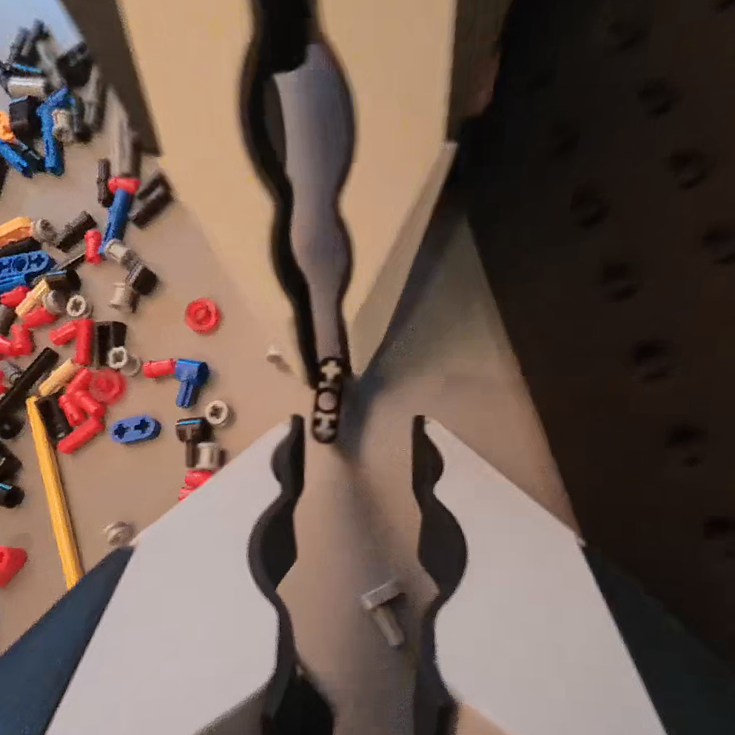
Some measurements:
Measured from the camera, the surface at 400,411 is 173 mm away.
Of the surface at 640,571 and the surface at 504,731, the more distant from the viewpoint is the surface at 640,571.
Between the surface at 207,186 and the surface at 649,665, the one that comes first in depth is the surface at 649,665.
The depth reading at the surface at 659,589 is 126 mm.
